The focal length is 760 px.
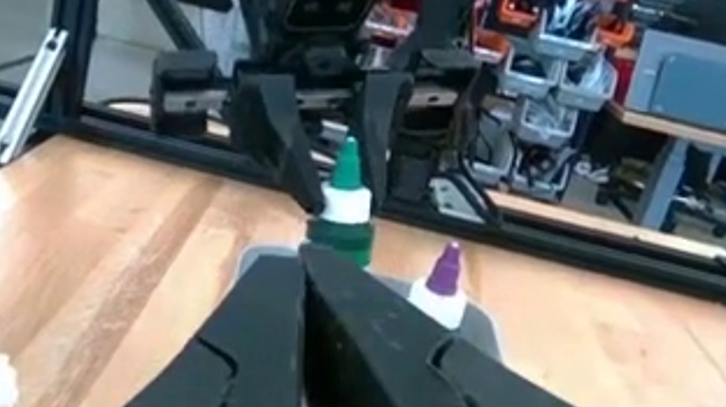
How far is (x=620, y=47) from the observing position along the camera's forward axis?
2.284m

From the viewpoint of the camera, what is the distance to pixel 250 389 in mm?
65

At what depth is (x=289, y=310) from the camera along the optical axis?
3.28 inches

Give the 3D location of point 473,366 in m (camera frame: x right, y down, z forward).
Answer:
(0.010, 0.015, 0.073)

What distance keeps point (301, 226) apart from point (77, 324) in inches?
10.65

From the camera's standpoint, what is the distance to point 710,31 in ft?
7.871

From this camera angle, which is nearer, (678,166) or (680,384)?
(680,384)

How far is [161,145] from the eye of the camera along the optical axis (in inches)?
29.18

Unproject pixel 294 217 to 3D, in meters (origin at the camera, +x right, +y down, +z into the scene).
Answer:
(-0.065, 0.012, 0.695)

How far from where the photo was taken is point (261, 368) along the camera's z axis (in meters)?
0.069

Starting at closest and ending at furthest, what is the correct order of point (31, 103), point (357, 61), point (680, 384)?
point (357, 61) → point (680, 384) → point (31, 103)

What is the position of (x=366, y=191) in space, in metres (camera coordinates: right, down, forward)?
(0.000, -0.006, 0.381)

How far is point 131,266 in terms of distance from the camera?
0.530m

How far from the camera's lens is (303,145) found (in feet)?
1.270

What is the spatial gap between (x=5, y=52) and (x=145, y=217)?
2.882 m

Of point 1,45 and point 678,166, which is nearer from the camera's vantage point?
point 678,166

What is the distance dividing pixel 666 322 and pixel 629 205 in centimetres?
224.4

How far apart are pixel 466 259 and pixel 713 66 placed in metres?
1.801

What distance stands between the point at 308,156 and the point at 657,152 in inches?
96.54

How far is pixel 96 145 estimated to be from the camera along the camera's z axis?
28.92 inches

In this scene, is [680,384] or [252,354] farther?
[680,384]

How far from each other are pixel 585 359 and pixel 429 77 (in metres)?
0.267

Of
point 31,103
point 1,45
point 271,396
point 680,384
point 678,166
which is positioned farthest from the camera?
point 1,45
